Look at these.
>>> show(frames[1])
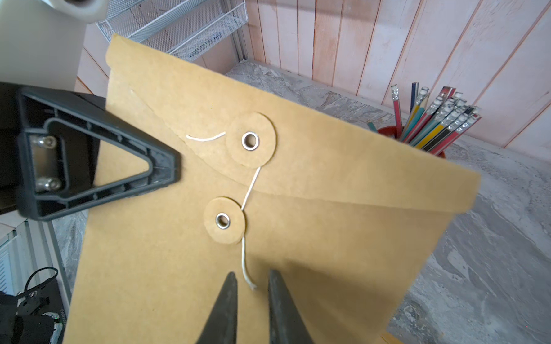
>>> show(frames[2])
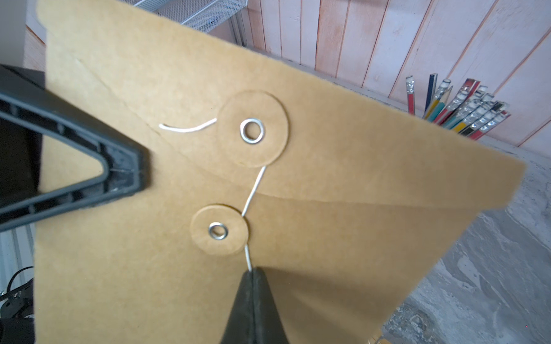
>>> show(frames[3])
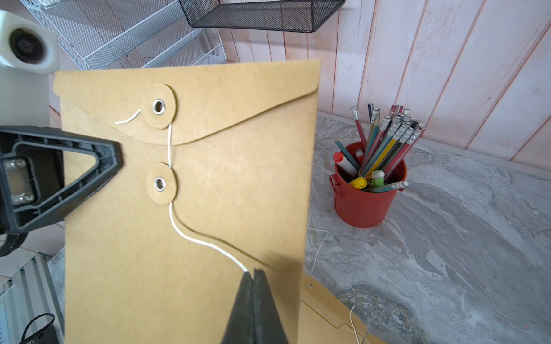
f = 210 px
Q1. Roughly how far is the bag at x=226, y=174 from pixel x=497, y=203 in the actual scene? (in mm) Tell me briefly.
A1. Approximately 483 mm.

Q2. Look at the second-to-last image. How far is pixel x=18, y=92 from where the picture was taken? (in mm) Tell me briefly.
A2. Around 61 mm.

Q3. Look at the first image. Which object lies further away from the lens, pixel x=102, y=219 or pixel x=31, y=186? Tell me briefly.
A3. Pixel x=102, y=219, by depth.

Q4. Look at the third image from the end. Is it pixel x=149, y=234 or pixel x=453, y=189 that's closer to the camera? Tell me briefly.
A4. Pretty sure it's pixel x=453, y=189.

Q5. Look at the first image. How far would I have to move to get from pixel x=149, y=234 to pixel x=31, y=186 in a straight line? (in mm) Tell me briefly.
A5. Roughly 61 mm.

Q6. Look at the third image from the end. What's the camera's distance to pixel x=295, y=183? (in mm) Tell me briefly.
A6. I'd say 94 mm.

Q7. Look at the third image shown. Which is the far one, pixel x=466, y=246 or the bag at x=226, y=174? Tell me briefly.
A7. pixel x=466, y=246

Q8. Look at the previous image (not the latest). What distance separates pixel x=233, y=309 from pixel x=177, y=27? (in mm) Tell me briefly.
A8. Best guess: 91 mm.

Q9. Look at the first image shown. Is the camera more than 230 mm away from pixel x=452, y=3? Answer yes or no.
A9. Yes

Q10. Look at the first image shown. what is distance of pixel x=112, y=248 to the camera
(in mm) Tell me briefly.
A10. About 121 mm.

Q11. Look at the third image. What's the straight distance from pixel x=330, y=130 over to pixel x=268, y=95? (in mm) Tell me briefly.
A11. Close to 478 mm.

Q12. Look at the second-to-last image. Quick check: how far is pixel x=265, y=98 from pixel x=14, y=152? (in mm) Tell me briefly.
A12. The distance is about 98 mm.

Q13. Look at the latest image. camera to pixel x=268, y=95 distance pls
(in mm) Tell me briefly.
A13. Depth: 96 mm.

